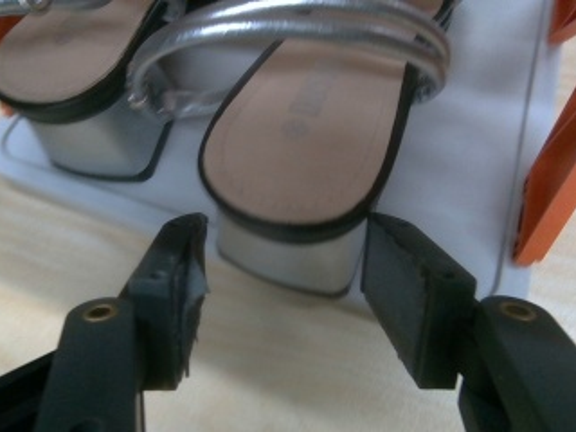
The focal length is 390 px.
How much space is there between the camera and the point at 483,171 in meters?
0.159

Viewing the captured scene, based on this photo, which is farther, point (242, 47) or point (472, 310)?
point (242, 47)

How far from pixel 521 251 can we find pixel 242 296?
3.90 inches

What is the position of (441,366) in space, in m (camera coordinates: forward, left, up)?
(0.079, -0.029, -0.029)

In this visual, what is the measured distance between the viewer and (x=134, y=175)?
0.161m

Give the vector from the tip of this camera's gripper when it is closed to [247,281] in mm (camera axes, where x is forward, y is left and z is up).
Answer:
(41, 14, -19)

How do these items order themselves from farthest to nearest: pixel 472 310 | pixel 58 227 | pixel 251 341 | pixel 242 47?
pixel 242 47, pixel 58 227, pixel 251 341, pixel 472 310

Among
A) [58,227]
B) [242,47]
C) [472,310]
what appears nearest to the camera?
[472,310]

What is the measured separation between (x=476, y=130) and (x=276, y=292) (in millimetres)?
104

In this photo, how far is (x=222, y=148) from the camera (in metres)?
0.111

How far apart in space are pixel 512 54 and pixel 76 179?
200 millimetres

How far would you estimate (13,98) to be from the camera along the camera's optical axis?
120 mm

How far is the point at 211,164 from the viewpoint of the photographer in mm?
109

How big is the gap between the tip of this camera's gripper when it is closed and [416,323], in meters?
0.046

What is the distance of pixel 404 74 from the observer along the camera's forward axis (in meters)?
0.122

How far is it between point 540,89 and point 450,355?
14.6cm

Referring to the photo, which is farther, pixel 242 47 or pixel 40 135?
pixel 242 47

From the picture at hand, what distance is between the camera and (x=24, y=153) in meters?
0.171

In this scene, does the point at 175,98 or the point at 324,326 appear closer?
the point at 324,326

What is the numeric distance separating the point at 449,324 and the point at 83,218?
0.153m

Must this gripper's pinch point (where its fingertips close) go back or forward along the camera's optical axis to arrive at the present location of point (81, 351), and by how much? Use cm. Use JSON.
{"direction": "back", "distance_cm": 5.6}

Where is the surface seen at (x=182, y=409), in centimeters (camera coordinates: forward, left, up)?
(13.6, 3.8, -6.9)

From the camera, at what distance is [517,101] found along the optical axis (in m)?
0.172

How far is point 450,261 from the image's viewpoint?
0.262 ft

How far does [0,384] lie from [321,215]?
7.5 centimetres

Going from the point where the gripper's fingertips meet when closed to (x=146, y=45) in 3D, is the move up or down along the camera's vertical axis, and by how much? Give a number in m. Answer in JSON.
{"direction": "up", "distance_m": 0.061}

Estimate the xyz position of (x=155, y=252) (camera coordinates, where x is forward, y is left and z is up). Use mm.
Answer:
(81, 28, -8)
